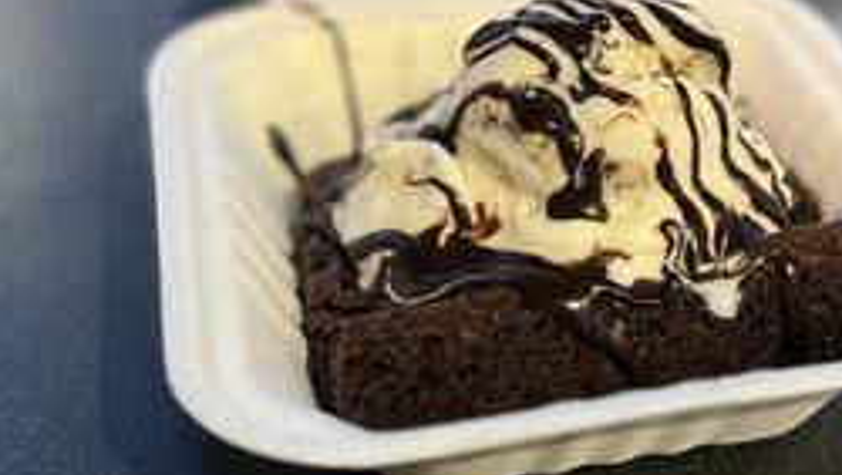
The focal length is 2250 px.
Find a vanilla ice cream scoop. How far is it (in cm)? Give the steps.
Pixel: (570, 160)
Endpoints: (338, 200), (756, 133)
Apparent size = sqrt((756 - 338)^2 + (200 - 133)^2) = 423 px
Real size ≈ 7.4 cm
Distance = focal length * real size / apparent size = 2250 * 7.4 / 423 = 39.4 cm
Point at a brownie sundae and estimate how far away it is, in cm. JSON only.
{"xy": [574, 230], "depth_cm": 38.1}
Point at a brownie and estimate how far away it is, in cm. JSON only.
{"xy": [574, 345], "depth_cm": 37.4}
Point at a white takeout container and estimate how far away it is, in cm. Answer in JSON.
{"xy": [405, 21], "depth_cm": 46.3}
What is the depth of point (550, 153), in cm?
38.7
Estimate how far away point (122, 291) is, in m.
0.446
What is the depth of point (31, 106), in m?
0.516
